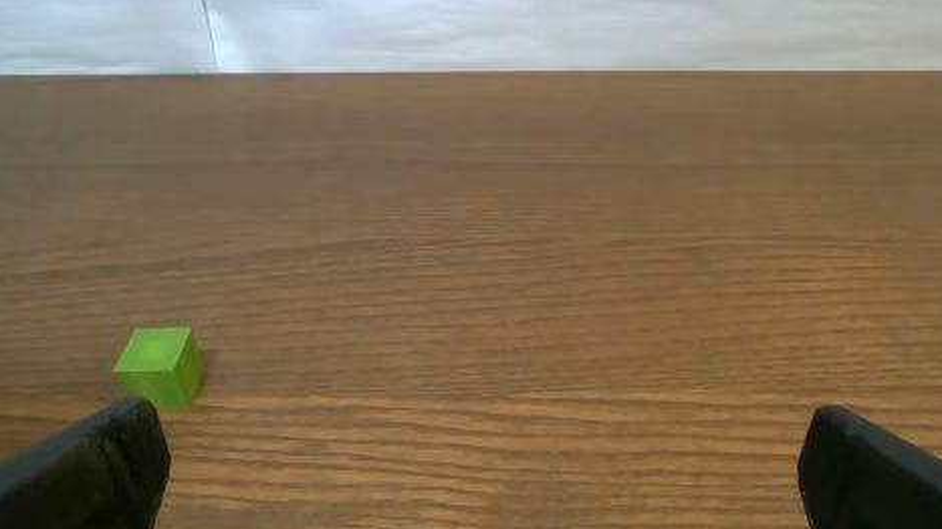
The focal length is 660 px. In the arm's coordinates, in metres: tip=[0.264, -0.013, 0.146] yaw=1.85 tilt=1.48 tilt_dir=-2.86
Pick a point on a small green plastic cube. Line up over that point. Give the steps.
Small green plastic cube: pixel (162, 360)
Going straight down, the gripper lands: below the picture
Error right in the picture ≈ -0.143 m
Error up in the picture ≈ 0.144 m
Picture right, in the arm's axes = (cos(yaw), sin(yaw)) = (cos(1.85), sin(1.85)) = (-0.276, 0.961)
Picture up, in the arm's axes = (-sin(yaw), cos(yaw)) = (-0.961, -0.276)
Move = error right * picture right + error up * picture up = -0.143 * (-0.276, 0.961) + 0.144 * (-0.961, -0.276) = (-0.099, -0.177) m
New position = tip + move = (0.264, -0.013) + (-0.099, -0.177) = (0.165, -0.190) m
Distance to move = sqrt((-0.099)^2 + (-0.177)^2) = 0.203 m
Lined up before moving (within 0.02 m)? 0.203 >= 0.02, so no
